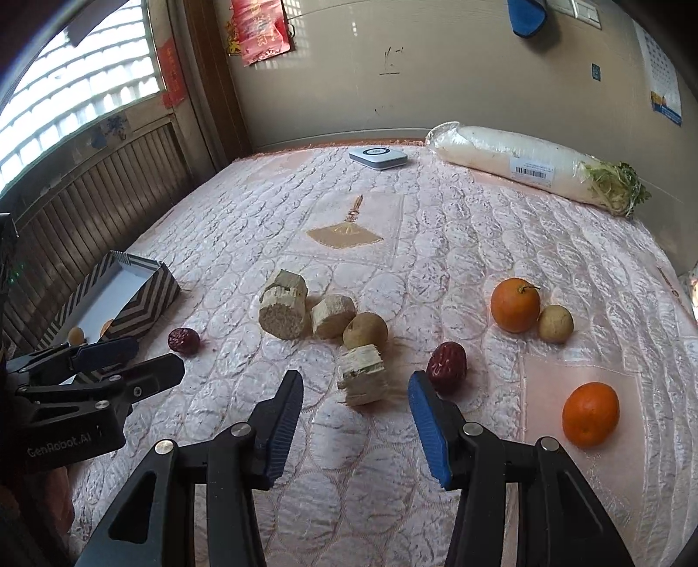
* **measured depth of the spot at x=183, y=158:** 21.1 in.
* **the spot at x=541, y=249 camera range:** 7.6 in.
* **distance from camera to the spot at x=532, y=219:** 8.9 in.
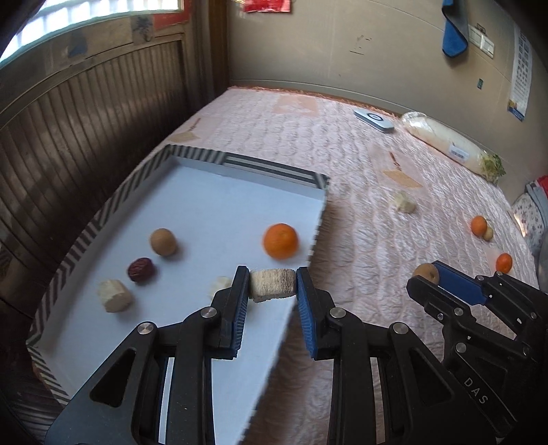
* **measured depth of the spot at x=126, y=288:** 6.0 in.
* **the spot at x=149, y=65 camera range:** 13.1 in.
* **distance from camera to the spot at x=239, y=111:** 16.4 in.
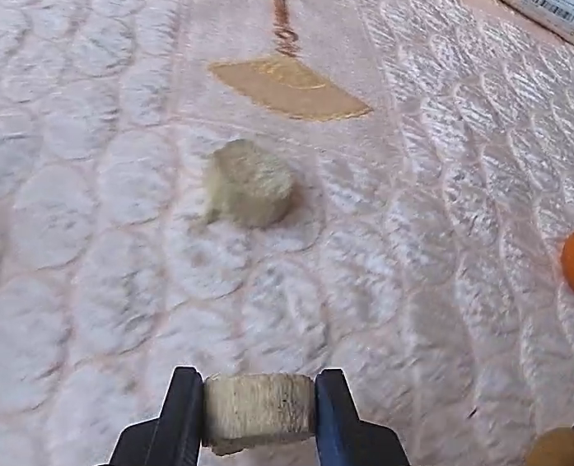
* **measured depth of the spot at x=159, y=381:** 5.6 in.
* **the spot at x=150, y=381 camera range:** 5.6 in.
* **distance from camera to the spot at x=301, y=426:** 4.2 in.
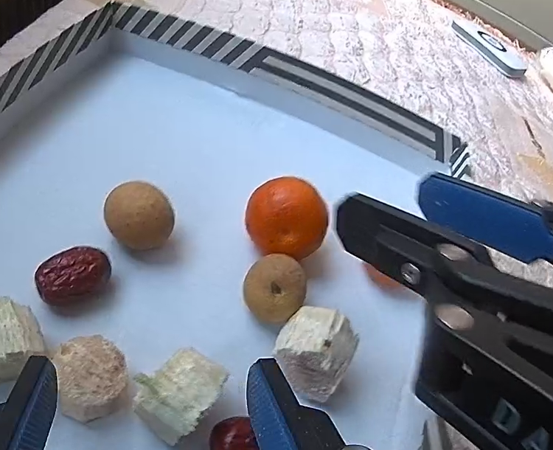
* **measured depth of the spot at x=306, y=227:** 7.0 in.
* **the spot at x=240, y=3 camera range:** 14.3 in.
* **distance from camera to the spot at x=419, y=228:** 4.8 in.
